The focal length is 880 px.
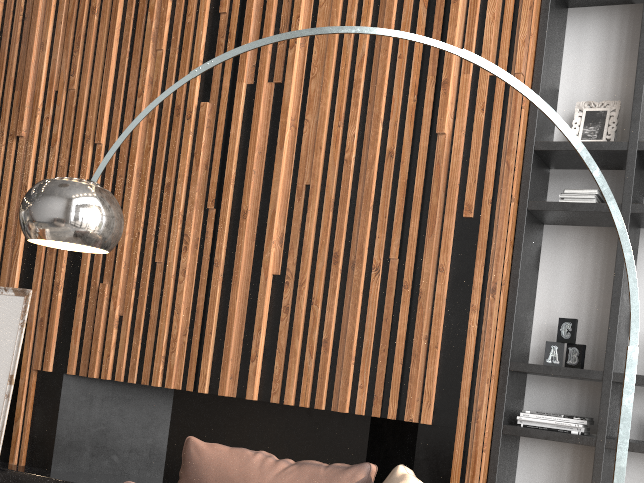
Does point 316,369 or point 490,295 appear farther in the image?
point 316,369

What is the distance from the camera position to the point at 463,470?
3769 mm

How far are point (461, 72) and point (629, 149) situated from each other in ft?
2.76

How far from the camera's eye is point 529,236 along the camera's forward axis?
4084 mm

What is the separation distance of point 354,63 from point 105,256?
1.73 meters

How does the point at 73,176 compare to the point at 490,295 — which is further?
the point at 73,176

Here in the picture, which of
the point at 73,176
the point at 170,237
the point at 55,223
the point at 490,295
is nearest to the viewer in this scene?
the point at 55,223

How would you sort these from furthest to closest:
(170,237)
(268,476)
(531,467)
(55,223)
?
1. (170,237)
2. (531,467)
3. (268,476)
4. (55,223)

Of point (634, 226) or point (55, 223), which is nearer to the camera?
point (55, 223)

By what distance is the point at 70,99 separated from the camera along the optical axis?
524 centimetres

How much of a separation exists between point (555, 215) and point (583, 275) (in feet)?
1.15

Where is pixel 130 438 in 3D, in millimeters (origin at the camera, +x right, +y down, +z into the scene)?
(-1099, 1132, 5012)

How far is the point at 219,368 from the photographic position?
446cm

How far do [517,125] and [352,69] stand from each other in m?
0.90

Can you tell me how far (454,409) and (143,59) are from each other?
2608 millimetres

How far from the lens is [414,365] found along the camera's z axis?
3953mm

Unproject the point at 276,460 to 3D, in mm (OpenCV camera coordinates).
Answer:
(-168, 799, 3150)

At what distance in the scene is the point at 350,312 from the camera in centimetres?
414

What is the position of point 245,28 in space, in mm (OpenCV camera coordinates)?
(-388, -1088, 4728)

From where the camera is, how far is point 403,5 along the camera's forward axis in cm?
435

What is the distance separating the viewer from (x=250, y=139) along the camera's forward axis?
4.58 meters

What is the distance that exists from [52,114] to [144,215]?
949 mm

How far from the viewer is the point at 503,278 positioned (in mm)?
3946
